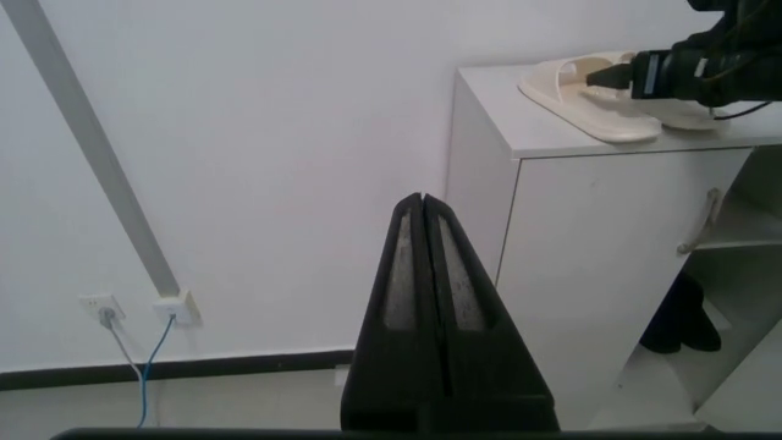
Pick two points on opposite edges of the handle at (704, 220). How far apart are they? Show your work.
True size: about 9.2 cm
Edges: (686, 253), (720, 192)
Apparent size = sqrt((720 - 686)^2 + (253 - 192)^2) = 70 px
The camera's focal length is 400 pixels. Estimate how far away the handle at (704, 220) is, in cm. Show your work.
Distance = focal length * true size / apparent size = 400 * 9.2 / 70 = 52.6 cm
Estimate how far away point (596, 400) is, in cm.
81.6
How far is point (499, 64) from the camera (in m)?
0.672
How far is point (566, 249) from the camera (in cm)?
51.6
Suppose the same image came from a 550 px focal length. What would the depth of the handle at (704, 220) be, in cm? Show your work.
Distance = focal length * true size / apparent size = 550 * 9.2 / 70 = 72.3 cm
